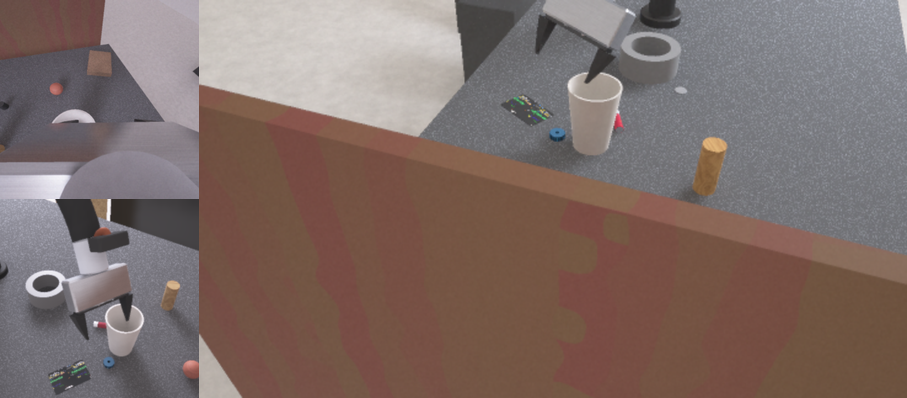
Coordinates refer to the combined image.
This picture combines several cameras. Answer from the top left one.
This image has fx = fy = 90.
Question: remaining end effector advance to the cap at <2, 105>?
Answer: 10.0 centimetres

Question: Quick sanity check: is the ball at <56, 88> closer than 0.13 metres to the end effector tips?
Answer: No

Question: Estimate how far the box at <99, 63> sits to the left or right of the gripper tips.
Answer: Left: 1.2 centimetres

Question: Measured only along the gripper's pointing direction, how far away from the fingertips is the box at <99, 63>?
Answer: 23.1 centimetres

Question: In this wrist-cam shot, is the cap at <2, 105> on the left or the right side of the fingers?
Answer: Left

